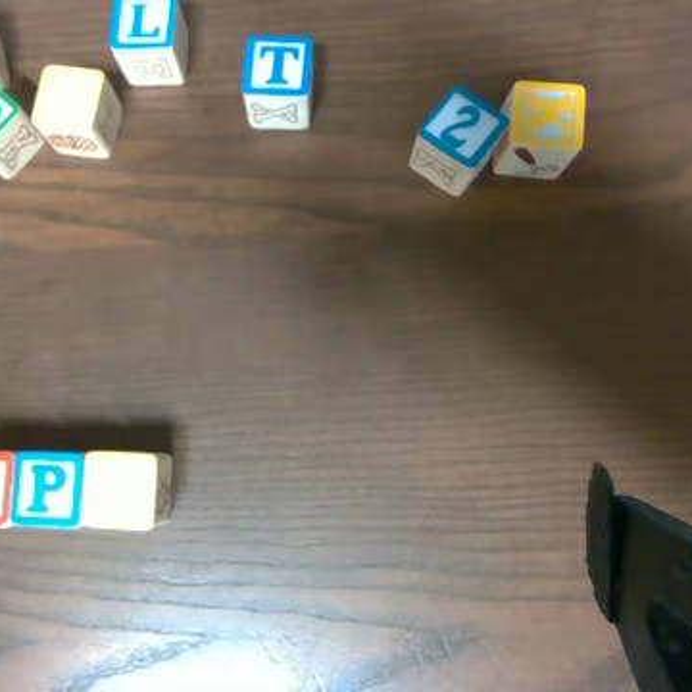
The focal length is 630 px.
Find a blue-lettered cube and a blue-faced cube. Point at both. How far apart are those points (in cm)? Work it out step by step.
Blue-lettered cube: at (147, 41), depth: about 28.8 cm
Blue-faced cube: at (279, 60), depth: about 28.1 cm
Difference in the image plane: about 6.3 cm
Depth difference = 28.8 - 28.1 = 0.7 cm
Distance = sqrt(difference in the image plane^2 + depth difference^2) = sqrt(6.3^2 + 0.7^2) = 6.3 cm
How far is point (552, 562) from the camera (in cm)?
26.3
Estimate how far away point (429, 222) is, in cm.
29.4
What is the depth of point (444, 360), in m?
0.282
